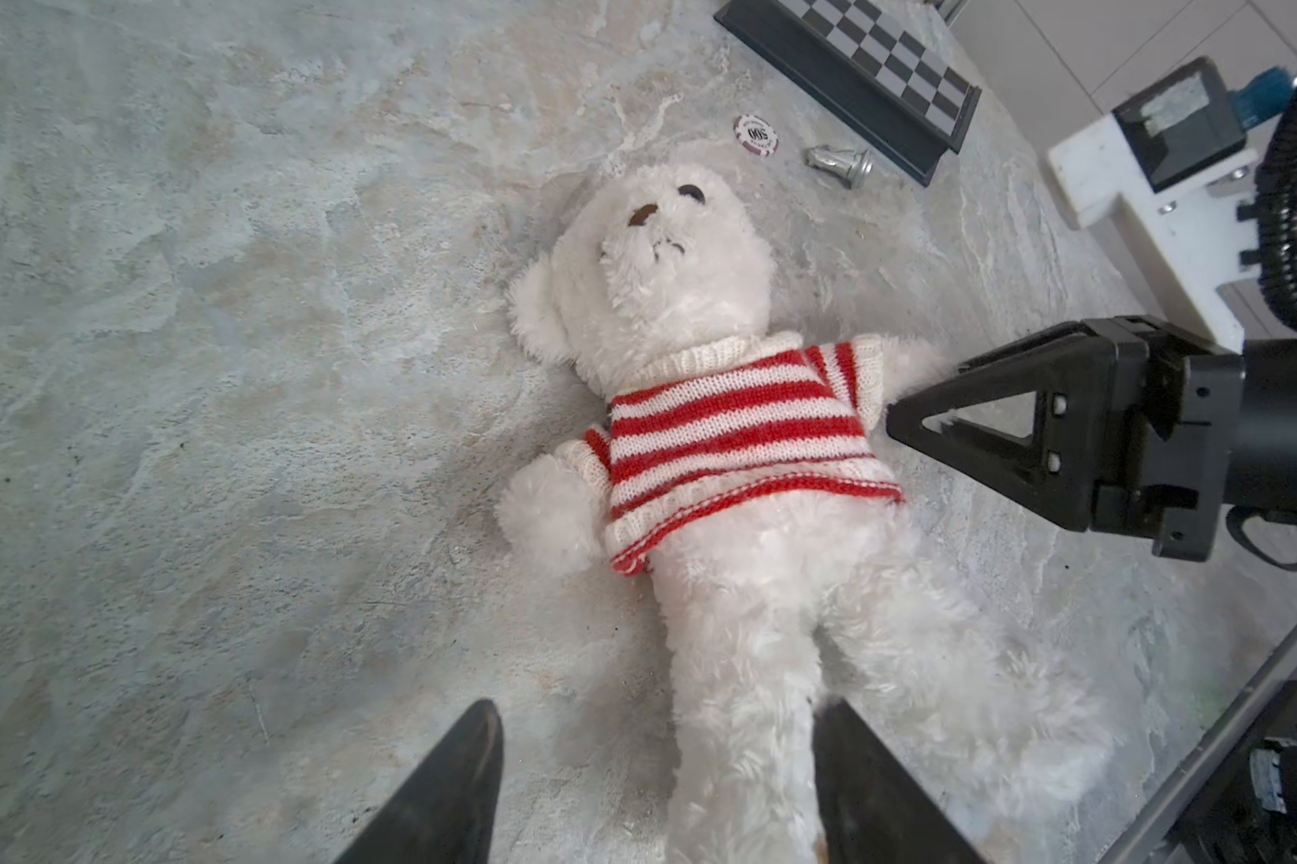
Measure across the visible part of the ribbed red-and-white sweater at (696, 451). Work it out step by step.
Actual span ≈ 14.0 cm
Edge pixels: (588, 482), (882, 400)
Apparent span = √((882 − 588)² + (482 − 400)²) = 305 px
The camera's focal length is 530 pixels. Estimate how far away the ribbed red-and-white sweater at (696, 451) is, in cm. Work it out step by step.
Depth = focal length × actual span ÷ apparent span = 530 × 14.0 ÷ 305 = 24.3 cm
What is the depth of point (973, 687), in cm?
20.4
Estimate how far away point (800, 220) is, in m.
0.420
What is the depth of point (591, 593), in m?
0.258
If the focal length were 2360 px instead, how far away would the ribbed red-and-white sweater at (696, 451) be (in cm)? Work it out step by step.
Depth = focal length × actual span ÷ apparent span = 2360 × 14.0 ÷ 305 = 108.3 cm
